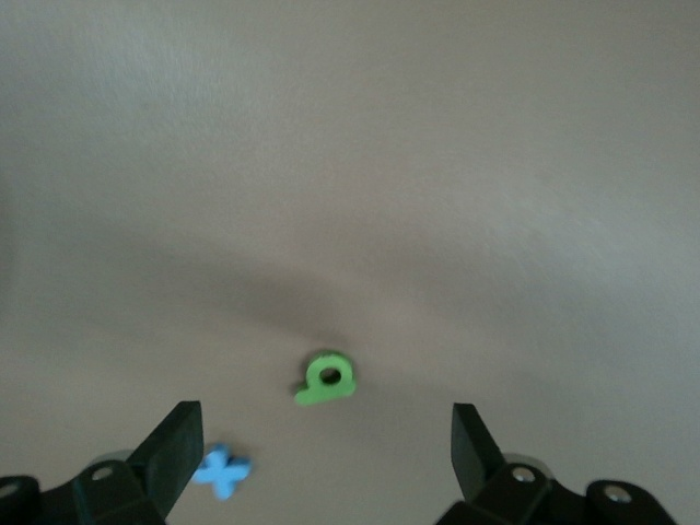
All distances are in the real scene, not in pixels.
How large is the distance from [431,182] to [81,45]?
17.4 centimetres

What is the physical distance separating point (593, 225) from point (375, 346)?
128 mm

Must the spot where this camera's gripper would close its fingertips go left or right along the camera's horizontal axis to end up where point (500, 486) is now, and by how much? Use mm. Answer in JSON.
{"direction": "right", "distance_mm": 45}

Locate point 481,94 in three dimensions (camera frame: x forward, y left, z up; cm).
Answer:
(20.0, -6.1, 8.2)

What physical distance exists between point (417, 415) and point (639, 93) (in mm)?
197

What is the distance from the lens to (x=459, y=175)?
8.17 inches

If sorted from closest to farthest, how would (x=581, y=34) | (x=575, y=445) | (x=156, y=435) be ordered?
(x=156, y=435) < (x=581, y=34) < (x=575, y=445)

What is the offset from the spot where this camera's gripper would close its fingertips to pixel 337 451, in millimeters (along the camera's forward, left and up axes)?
(73, -1, -41)

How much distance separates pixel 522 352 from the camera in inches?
8.97

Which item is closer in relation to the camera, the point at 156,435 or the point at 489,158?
the point at 156,435

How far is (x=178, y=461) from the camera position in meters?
0.131

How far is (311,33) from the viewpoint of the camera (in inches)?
7.60

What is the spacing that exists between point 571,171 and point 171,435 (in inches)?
8.15

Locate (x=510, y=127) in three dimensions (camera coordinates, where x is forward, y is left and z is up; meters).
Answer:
(0.204, -0.076, 0.067)

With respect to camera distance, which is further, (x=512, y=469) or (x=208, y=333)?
(x=208, y=333)

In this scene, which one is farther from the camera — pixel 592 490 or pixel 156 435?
pixel 156 435

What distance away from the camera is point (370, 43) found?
194 millimetres

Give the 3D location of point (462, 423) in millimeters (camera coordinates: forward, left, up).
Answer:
(135, -35, -50)

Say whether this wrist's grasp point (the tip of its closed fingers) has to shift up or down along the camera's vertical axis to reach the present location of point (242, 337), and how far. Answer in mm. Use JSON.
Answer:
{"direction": "up", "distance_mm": 25}

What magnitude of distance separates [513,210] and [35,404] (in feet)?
0.892

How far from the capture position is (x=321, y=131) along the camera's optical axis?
0.202 meters

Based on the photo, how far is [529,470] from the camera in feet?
0.342

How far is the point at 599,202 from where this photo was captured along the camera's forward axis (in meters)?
0.212

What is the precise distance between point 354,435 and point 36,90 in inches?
9.19

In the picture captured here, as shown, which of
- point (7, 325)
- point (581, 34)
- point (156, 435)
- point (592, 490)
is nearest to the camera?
point (592, 490)

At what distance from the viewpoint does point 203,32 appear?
0.630 feet

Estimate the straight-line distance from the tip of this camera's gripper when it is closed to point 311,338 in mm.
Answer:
65
